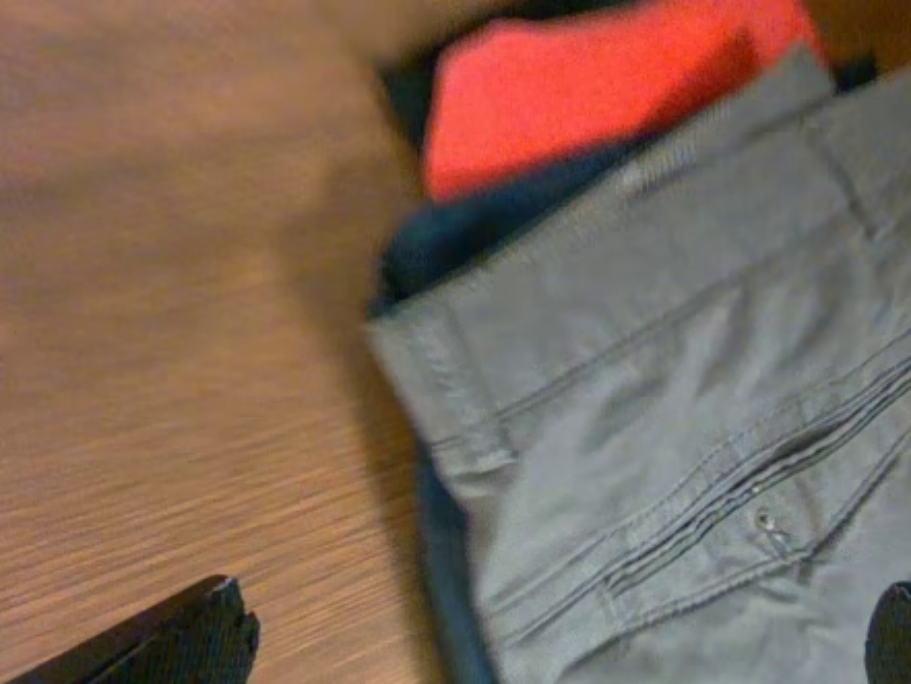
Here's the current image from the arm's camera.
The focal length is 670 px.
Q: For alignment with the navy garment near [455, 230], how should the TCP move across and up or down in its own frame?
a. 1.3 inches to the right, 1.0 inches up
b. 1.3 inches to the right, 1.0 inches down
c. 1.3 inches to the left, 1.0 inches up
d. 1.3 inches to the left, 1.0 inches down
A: c
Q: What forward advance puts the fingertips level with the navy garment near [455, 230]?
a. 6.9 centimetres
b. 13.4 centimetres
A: b
